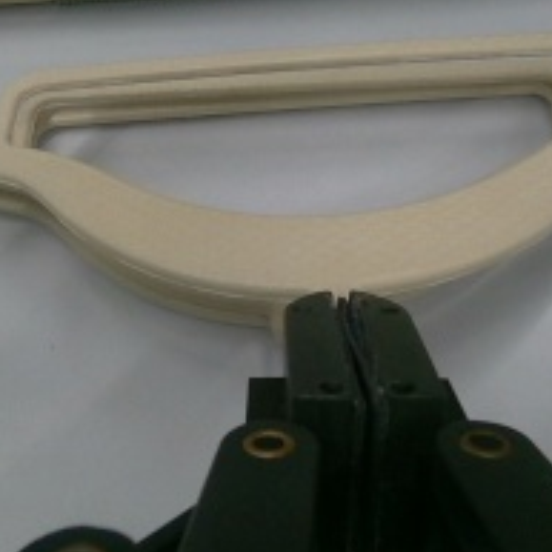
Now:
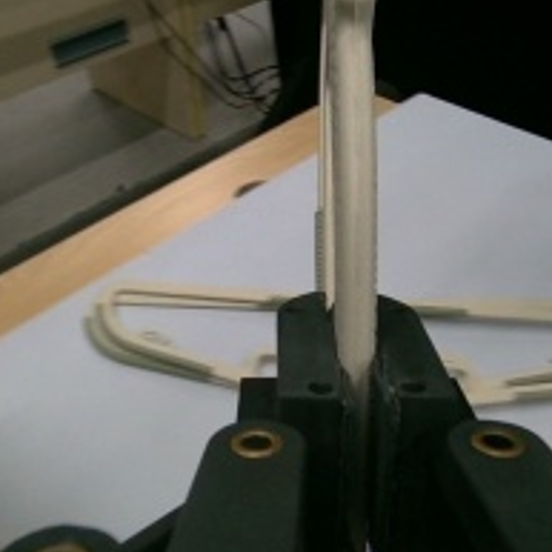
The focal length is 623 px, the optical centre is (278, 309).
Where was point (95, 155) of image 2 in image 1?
out of view
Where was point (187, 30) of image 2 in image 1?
out of view
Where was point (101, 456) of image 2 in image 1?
out of view
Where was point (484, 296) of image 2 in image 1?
out of view
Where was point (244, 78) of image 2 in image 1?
out of view
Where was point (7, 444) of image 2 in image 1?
out of view
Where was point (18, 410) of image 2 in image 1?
out of view
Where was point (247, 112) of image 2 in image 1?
out of view
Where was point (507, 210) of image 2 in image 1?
out of view
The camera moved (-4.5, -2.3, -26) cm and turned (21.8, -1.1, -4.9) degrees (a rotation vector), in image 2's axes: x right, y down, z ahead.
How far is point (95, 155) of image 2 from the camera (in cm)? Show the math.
In image 1: out of view, so can't triangulate
Depth by eye ≈ 183.0 cm
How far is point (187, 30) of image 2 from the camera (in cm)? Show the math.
In image 1: out of view, so can't triangulate
Depth by eye ≈ 167.5 cm
